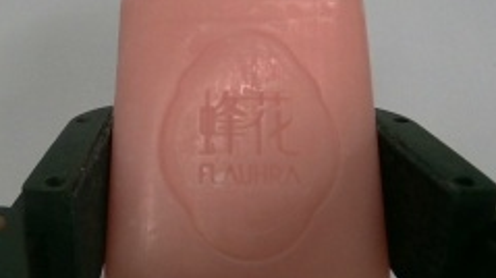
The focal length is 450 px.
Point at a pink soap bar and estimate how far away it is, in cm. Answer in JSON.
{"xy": [248, 274], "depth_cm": 7.7}
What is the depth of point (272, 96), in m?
0.083
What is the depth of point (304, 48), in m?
0.086
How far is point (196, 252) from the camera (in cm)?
7.8
